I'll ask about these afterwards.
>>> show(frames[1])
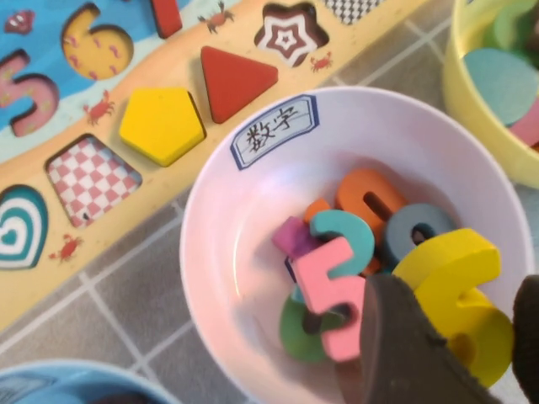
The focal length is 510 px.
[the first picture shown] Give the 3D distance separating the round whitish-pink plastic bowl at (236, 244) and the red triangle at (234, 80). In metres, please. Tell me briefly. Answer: Estimated: 0.077 m.
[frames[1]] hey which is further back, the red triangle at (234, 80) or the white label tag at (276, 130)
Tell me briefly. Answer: the red triangle
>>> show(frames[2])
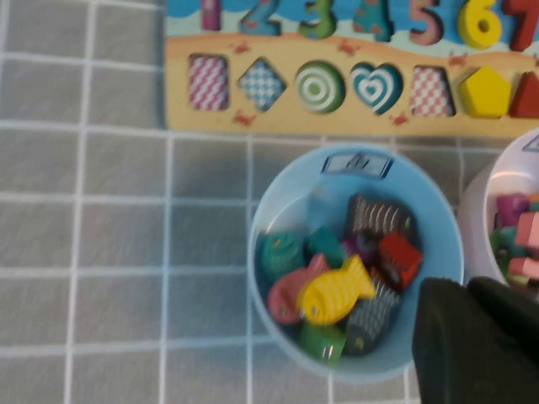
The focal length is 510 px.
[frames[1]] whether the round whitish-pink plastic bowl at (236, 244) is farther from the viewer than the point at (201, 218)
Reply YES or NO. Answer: YES
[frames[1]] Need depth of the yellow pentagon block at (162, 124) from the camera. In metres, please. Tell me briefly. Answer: About 0.226 m.
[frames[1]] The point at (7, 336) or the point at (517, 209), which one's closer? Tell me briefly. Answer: The closer one is the point at (517, 209).
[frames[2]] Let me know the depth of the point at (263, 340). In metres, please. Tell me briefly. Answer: It's roughly 0.307 m from the lens.
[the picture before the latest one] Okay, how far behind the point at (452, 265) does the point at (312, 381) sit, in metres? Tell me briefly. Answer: About 0.083 m.
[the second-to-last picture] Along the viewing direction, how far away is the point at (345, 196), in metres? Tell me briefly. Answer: The camera is 0.216 m from the point at (345, 196).
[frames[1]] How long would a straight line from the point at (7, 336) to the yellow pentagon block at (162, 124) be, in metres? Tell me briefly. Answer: Roughly 0.108 m in a straight line.
